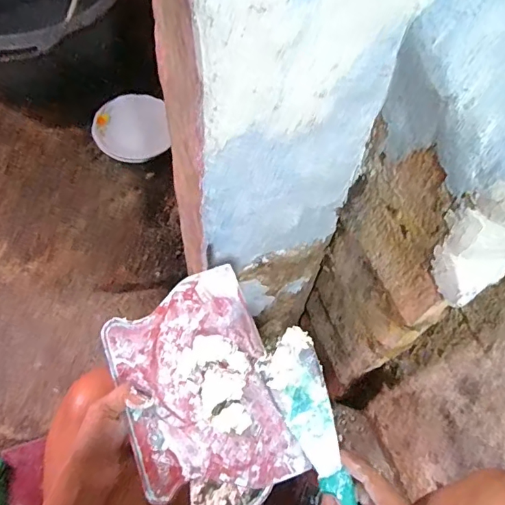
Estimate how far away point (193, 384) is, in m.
0.426
